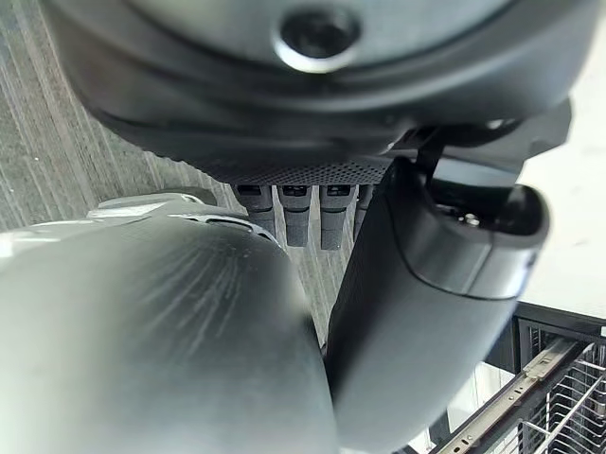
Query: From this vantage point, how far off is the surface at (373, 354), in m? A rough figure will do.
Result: 0.07
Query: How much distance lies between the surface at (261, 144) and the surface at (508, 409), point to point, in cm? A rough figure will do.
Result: 48
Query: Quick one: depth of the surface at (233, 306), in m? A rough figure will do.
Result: 0.08
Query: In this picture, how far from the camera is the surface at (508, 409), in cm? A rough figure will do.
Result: 38
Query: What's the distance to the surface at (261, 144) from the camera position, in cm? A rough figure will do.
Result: 6
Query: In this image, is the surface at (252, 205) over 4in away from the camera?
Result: yes
